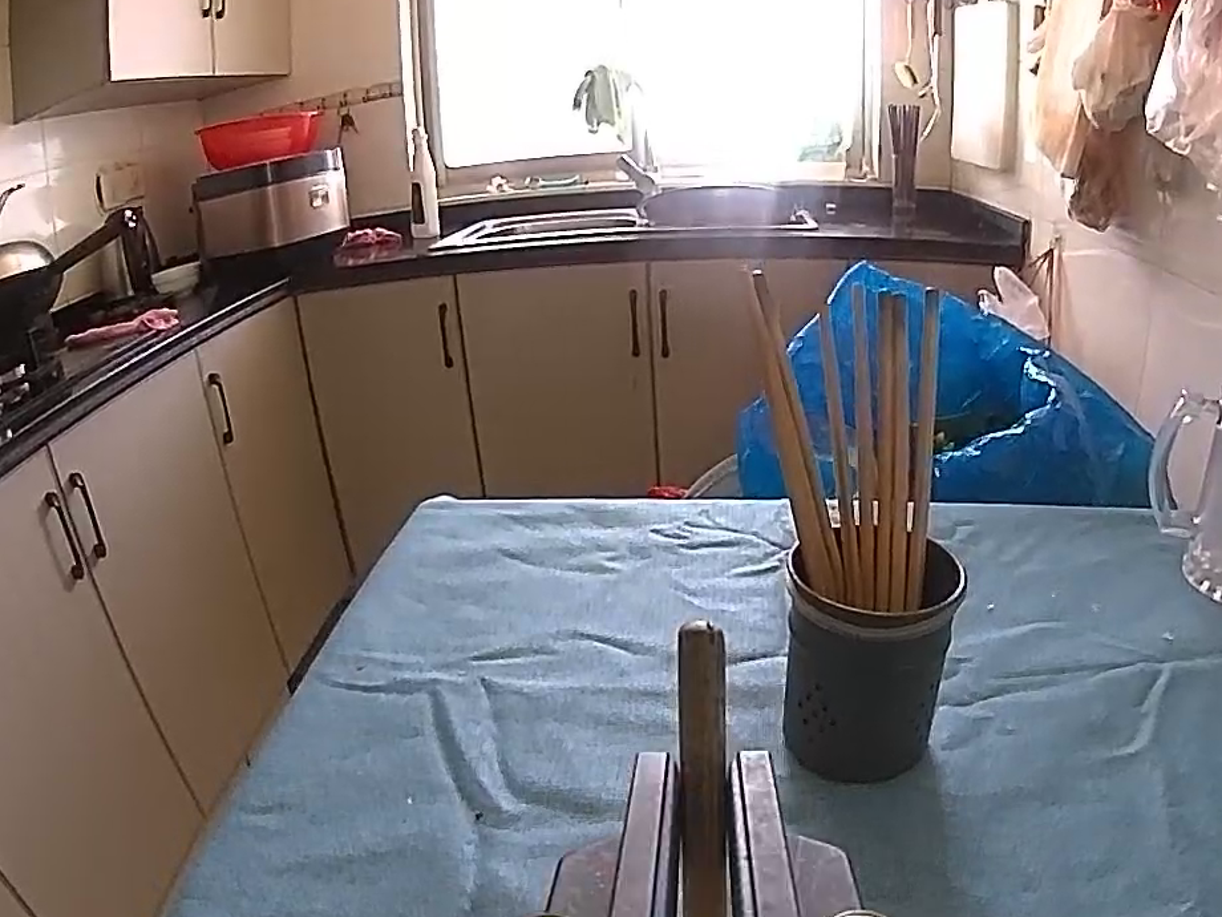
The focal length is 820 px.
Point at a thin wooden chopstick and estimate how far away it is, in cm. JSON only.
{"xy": [914, 568], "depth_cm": 37.9}
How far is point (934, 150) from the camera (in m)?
1.697
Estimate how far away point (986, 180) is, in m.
1.526
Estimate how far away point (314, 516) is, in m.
1.585
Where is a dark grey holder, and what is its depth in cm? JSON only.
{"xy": [862, 675], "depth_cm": 34.7}
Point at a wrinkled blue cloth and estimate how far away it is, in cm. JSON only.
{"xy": [1128, 783], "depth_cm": 36.8}
